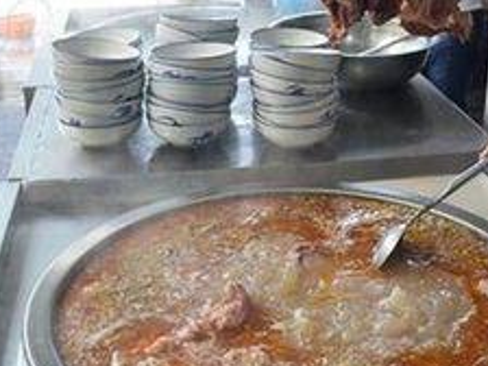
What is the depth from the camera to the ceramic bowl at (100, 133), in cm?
194.0
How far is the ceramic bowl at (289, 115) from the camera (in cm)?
195.0
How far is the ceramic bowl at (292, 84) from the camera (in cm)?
193.8
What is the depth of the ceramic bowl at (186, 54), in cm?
195.9
